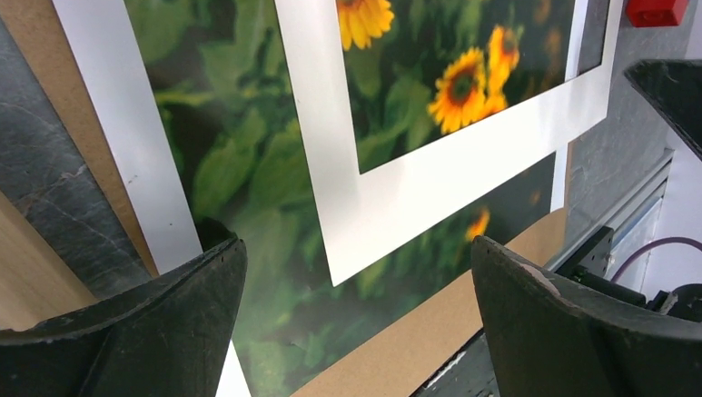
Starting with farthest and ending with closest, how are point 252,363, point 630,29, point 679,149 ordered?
point 679,149 > point 630,29 > point 252,363

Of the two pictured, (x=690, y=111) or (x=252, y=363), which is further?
(x=690, y=111)

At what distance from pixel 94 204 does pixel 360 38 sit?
112mm

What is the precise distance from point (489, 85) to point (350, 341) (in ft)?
0.53

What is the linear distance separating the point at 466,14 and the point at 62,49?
168 millimetres

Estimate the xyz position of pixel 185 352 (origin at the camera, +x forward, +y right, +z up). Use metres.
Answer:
(0.100, -0.042, -0.039)

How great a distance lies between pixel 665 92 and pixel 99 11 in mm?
277

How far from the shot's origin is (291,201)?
16.1 cm

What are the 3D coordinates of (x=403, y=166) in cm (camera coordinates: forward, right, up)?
(19.6, 2.6, 1.6)

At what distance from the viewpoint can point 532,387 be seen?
9.5 cm

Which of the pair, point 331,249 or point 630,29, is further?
point 630,29

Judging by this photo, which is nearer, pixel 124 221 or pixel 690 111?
pixel 124 221

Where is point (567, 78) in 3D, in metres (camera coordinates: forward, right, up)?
(0.276, 0.155, 0.086)

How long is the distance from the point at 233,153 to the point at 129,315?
0.236 feet

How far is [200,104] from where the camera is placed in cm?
12.8

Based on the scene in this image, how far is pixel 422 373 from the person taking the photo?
0.27 m

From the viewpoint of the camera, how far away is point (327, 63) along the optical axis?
0.500 ft

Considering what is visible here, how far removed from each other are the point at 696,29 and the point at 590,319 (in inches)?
21.85

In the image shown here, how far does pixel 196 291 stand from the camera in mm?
106

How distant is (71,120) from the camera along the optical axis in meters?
0.11

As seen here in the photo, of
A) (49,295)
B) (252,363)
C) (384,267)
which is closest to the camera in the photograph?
(49,295)

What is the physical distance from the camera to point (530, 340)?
9.5 centimetres

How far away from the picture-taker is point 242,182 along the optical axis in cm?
14.5
